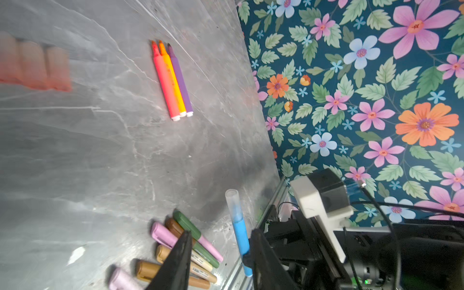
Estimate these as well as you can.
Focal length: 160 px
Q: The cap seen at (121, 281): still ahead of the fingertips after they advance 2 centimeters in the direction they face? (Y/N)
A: Y.
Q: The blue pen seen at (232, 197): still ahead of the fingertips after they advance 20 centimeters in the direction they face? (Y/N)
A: N.
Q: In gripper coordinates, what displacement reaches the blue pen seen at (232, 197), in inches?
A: right by 0.5, down by 1.6, forward by 3.0
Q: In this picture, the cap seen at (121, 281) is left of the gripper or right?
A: left
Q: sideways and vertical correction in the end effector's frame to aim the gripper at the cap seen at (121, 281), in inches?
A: left by 4.0, down by 4.1
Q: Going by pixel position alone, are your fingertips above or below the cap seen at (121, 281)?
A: Above.
